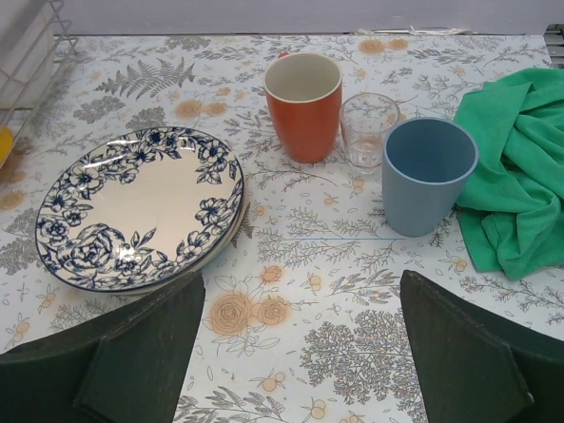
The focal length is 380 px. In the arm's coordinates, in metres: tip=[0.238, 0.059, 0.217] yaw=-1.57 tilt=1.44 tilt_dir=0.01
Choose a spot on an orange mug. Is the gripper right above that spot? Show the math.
Orange mug: pixel (303, 105)
Where the gripper would land: (324, 381)
Gap right in the image: about -0.010 m
Gap up in the image: about 0.234 m
Image right, in the arm's axes = (cos(yaw), sin(yaw)) = (cos(-1.57), sin(-1.57)) = (0.001, -1.000)
Image up, in the arm's axes = (-sin(yaw), cos(yaw)) = (1.000, 0.001)
Move = gap right * image right + gap up * image up = -0.010 * (0.001, -1.000) + 0.234 * (1.000, 0.001) = (0.234, 0.010) m
Goal = tip + move = (0.238, 0.059) + (0.234, 0.010) = (0.472, 0.069) m
Distance to move = sqrt(0.234^2 + 0.010^2) = 0.234 m
Lined up (within 0.02 m)? 0.234 >= 0.02, so no
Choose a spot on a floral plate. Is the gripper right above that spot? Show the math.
Floral plate: pixel (139, 209)
Where the gripper would land: (324, 381)
Gap right in the image: about -0.193 m
Gap up in the image: about 0.169 m
Image right, in the arm's axes = (cos(yaw), sin(yaw)) = (cos(-1.57), sin(-1.57)) = (0.001, -1.000)
Image up, in the arm's axes = (-sin(yaw), cos(yaw)) = (1.000, 0.001)
Move = gap right * image right + gap up * image up = -0.193 * (0.001, -1.000) + 0.169 * (1.000, 0.001) = (0.169, 0.193) m
Goal = tip + move = (0.238, 0.059) + (0.169, 0.193) = (0.407, 0.252) m
Distance to move = sqrt(0.169^2 + 0.193^2) = 0.257 m
Lined up (within 0.02 m)? 0.257 >= 0.02, so no
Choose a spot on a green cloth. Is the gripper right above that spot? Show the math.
Green cloth: pixel (533, 181)
Where the gripper would land: (324, 381)
Gap right in the image: about 0.196 m
Gap up in the image: about 0.156 m
Image right, in the arm's axes = (cos(yaw), sin(yaw)) = (cos(-1.57), sin(-1.57)) = (0.001, -1.000)
Image up, in the arm's axes = (-sin(yaw), cos(yaw)) = (1.000, 0.001)
Move = gap right * image right + gap up * image up = 0.196 * (0.001, -1.000) + 0.156 * (1.000, 0.001) = (0.156, -0.196) m
Goal = tip + move = (0.238, 0.059) + (0.156, -0.196) = (0.394, -0.137) m
Distance to move = sqrt(0.156^2 + (-0.196)^2) = 0.251 m
Lined up (within 0.02 m)? 0.251 >= 0.02, so no
